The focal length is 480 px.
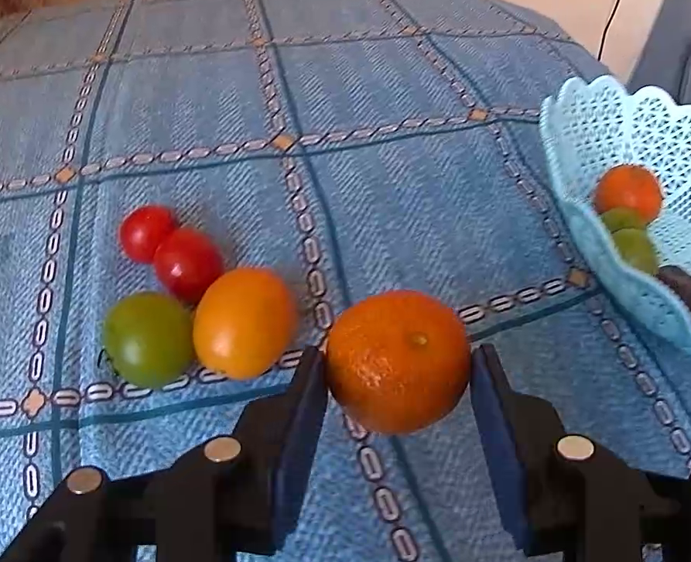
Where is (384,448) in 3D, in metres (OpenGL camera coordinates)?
(0.013, -0.062, -0.167)

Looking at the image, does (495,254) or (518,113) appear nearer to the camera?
(495,254)

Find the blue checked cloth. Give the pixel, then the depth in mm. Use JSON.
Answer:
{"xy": [219, 127], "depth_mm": 261}

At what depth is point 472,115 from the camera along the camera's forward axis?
0.289 meters

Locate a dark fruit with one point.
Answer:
(687, 295)

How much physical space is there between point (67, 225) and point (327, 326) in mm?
140

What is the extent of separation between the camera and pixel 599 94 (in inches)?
9.62

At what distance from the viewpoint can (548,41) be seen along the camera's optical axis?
1.248 feet

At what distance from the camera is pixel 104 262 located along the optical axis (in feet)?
0.656

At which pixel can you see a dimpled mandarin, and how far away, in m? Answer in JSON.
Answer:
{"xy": [398, 361], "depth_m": 0.115}

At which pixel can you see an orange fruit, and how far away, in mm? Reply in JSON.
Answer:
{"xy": [244, 322], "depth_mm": 162}

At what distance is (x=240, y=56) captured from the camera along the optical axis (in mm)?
313

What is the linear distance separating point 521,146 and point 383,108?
0.299ft

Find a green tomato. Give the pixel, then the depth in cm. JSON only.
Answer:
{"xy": [145, 340], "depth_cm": 15.5}

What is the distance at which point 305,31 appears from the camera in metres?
0.350

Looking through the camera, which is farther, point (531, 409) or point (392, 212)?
point (392, 212)

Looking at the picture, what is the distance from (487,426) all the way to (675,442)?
0.135m

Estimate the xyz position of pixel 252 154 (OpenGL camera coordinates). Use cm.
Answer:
(-5.2, 6.8, -25.2)

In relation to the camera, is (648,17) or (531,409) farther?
(648,17)

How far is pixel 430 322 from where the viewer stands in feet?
0.397

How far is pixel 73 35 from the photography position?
0.321 meters

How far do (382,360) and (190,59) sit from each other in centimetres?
28.7
